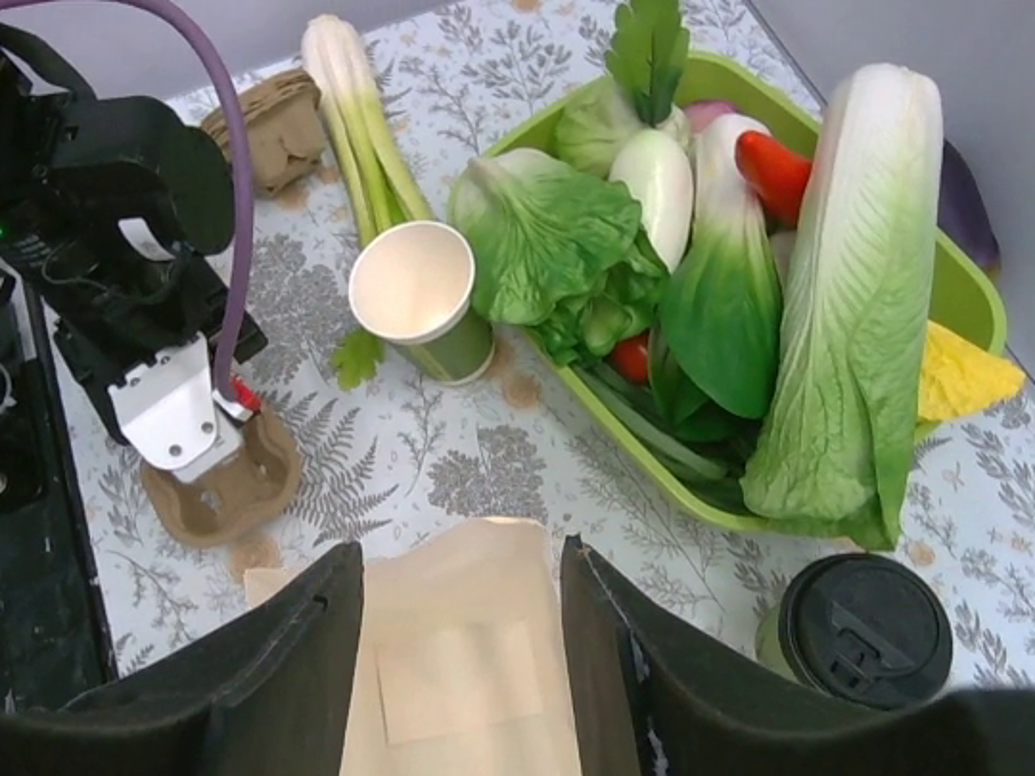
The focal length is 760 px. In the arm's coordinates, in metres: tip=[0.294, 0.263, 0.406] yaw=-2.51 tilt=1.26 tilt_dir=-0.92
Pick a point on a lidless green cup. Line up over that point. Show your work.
Lidless green cup: at (411, 282)
Spot straight below the gripper: (498, 706)
Gap right in the image ≈ -0.054 m
Gap up in the image ≈ 0.267 m
Image right, in the arm's axes = (cos(yaw), sin(yaw)) = (cos(-2.51), sin(-2.51)) = (-0.807, -0.590)
Image up, in the arm's axes = (-sin(yaw), cos(yaw)) = (0.590, -0.807)
Move = gap right × image right + gap up × image up = -0.054 × (-0.807, -0.590) + 0.267 × (0.590, -0.807) = (0.201, -0.184) m
New position = tip + move = (0.294, 0.263) + (0.201, -0.184) = (0.495, 0.079) m
Length of the move = √(0.201² + (-0.184)²) = 0.273 m
Lined up to begin with (within 0.02 m)? 0.273 ≥ 0.02, so no
